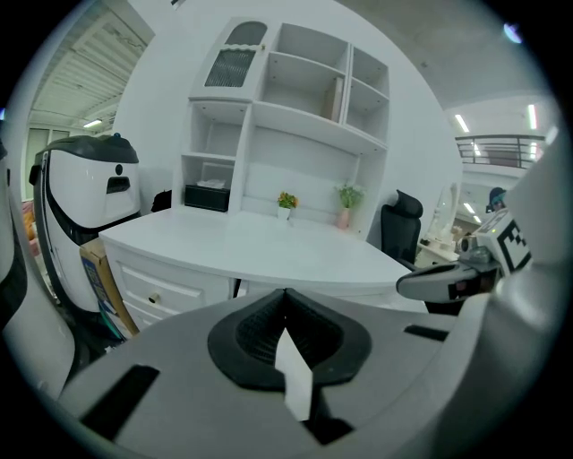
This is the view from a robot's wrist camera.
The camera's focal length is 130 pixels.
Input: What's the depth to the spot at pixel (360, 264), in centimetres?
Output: Depth: 37.1 cm.
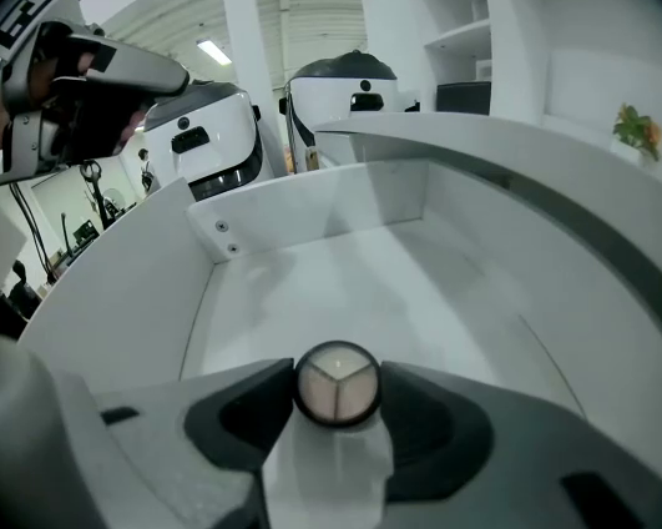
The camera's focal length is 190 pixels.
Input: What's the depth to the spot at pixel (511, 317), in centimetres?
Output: Depth: 11.5 cm.
